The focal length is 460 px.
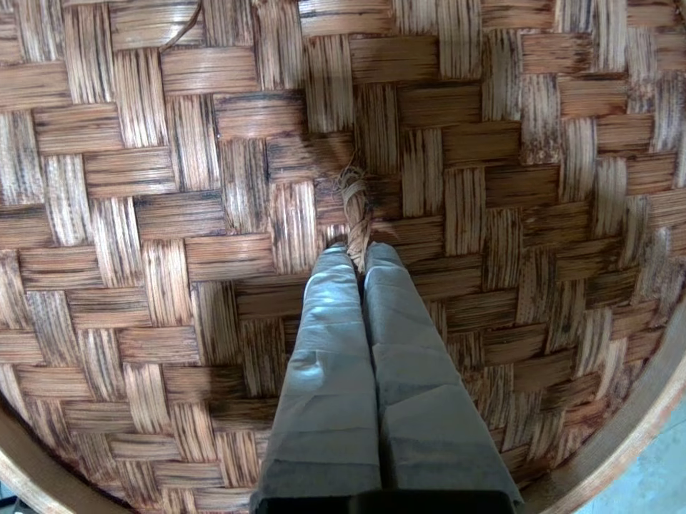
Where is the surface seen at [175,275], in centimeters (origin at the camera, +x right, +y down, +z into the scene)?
(-5.3, 0.6, 14.3)

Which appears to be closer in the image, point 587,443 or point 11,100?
point 11,100

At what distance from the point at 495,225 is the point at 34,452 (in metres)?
0.173

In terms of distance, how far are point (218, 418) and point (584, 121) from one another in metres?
0.155

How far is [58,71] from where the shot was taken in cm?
12.7

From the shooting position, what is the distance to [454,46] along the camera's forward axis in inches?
5.42

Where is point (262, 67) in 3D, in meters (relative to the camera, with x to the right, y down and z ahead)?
(-0.023, -0.054, 0.132)

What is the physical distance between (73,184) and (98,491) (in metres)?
0.111

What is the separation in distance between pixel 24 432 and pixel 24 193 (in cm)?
8.3

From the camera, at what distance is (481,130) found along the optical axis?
144mm

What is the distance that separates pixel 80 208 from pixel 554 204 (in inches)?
5.87

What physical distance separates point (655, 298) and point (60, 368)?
21.0 centimetres

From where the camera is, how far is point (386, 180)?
0.143 meters

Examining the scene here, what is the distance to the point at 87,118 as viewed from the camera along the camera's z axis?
130 mm

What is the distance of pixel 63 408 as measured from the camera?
0.153m

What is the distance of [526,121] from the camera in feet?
0.480

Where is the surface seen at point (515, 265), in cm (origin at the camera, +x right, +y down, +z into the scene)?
(5.7, 0.3, 15.7)

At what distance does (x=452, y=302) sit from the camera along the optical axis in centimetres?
15.5

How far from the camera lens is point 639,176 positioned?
16.0 centimetres
